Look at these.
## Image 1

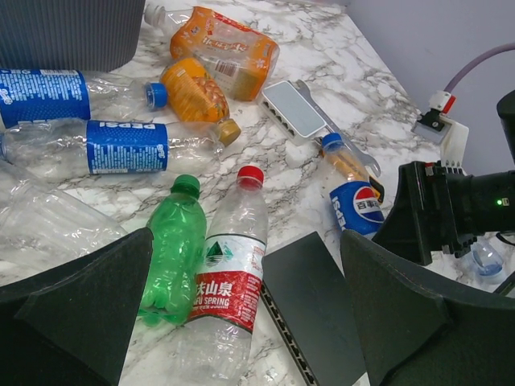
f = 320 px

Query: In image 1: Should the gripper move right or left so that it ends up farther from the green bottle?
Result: right
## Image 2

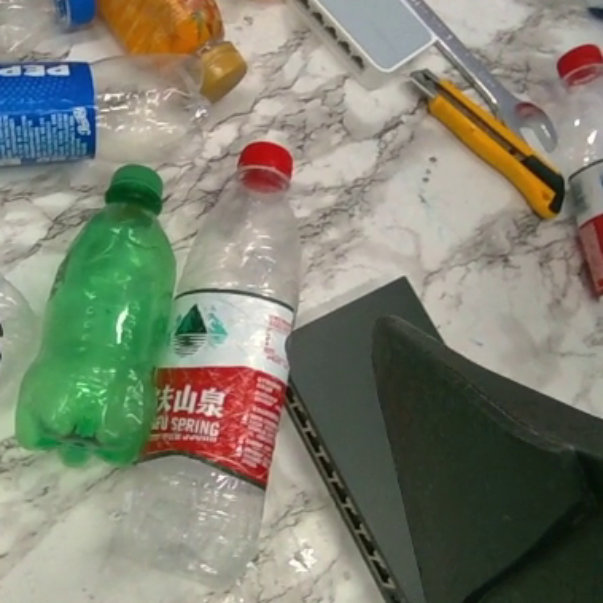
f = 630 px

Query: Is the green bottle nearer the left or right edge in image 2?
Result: left
